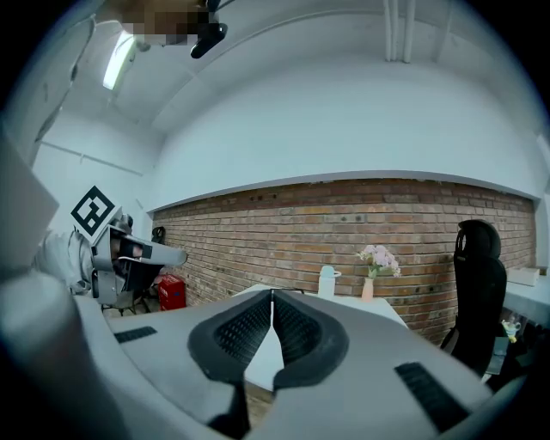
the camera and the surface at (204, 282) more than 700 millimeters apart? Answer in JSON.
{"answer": true}

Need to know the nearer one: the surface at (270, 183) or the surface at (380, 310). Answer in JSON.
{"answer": "surface at (380, 310)"}

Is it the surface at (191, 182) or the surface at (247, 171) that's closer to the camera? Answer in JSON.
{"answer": "surface at (247, 171)"}

